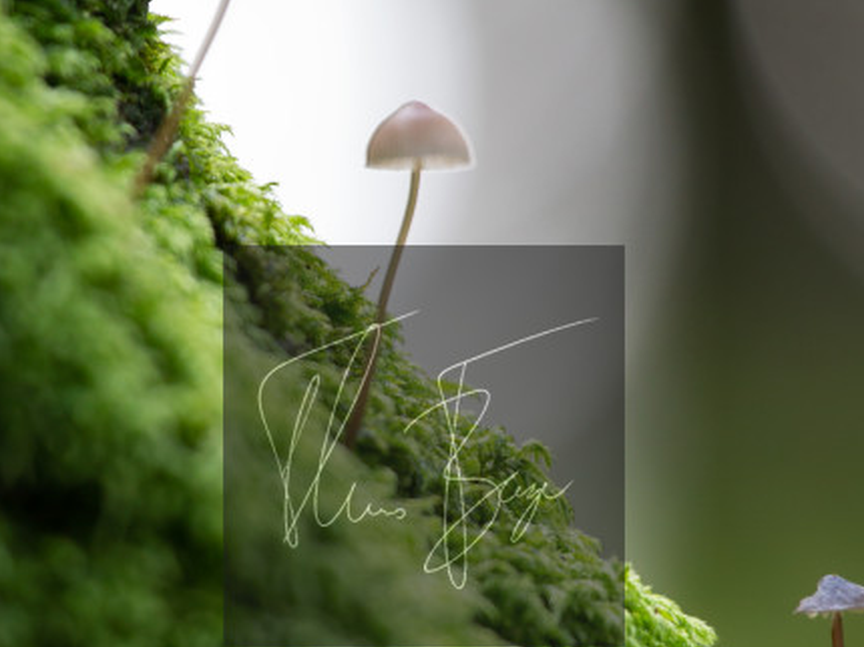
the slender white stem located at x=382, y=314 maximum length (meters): 0.021
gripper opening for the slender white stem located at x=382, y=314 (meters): 0.001
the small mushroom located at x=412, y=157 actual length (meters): 0.031
